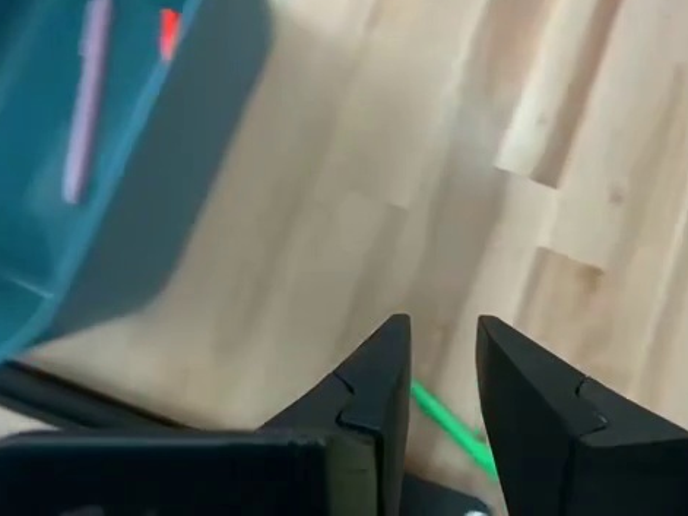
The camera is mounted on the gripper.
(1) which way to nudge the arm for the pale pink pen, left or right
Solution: Left, no doubt.
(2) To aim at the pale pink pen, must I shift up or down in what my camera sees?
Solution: Needs to go up.
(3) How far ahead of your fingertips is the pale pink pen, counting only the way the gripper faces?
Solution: Roughly 24.1 cm.
